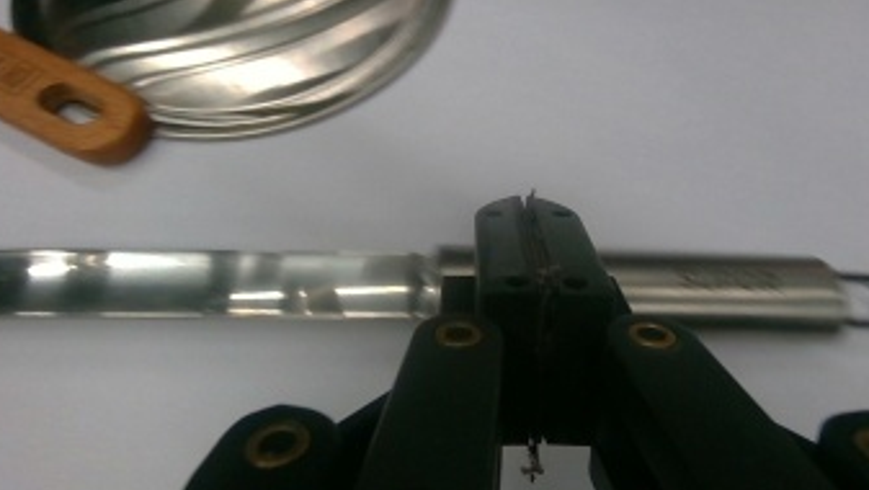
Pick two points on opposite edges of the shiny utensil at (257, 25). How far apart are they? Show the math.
True size ~ 13.7 cm
Opposite edges: (16, 25), (437, 25)
Apparent size = 437 - 16 = 421 px
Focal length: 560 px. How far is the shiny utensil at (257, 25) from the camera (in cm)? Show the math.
Distance = focal length * true size / apparent size = 560 * 13.7 / 421 = 18.2 cm
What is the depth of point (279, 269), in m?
0.15
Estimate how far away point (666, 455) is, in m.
0.06
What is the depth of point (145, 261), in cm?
14.8
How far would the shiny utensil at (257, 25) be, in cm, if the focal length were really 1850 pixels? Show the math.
Distance = focal length * true size / apparent size = 1850 * 13.7 / 421 = 60.2 cm
